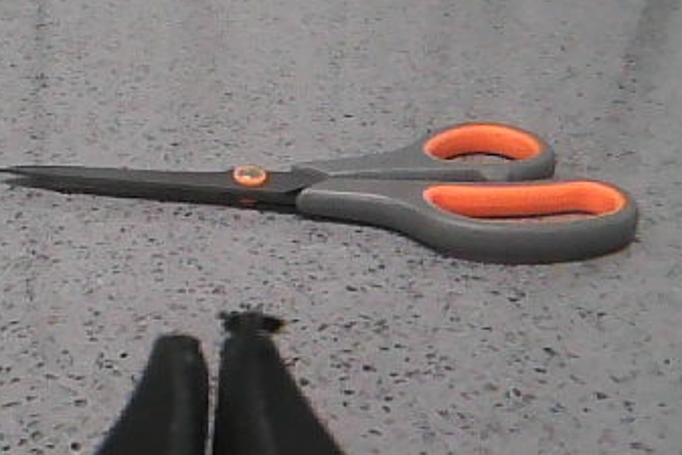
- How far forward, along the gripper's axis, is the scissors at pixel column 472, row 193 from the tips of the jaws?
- 0.188 meters
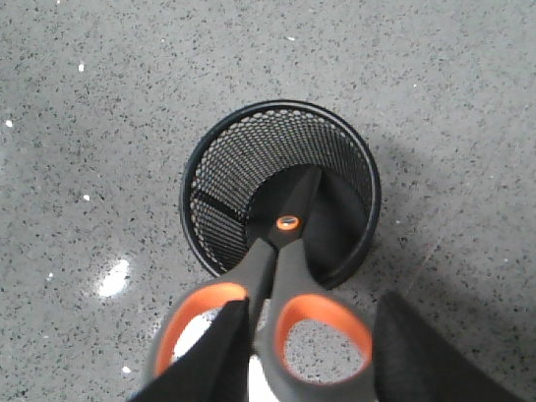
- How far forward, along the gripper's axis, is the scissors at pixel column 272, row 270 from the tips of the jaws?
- 0.034 meters
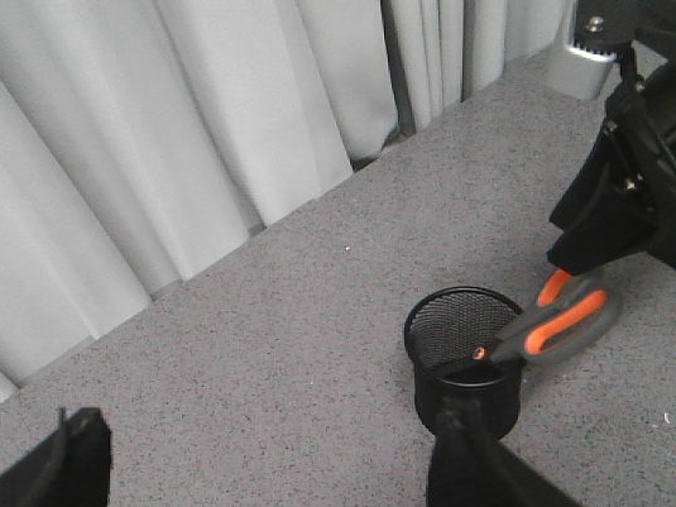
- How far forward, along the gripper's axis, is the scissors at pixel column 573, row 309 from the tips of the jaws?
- 0.266 meters
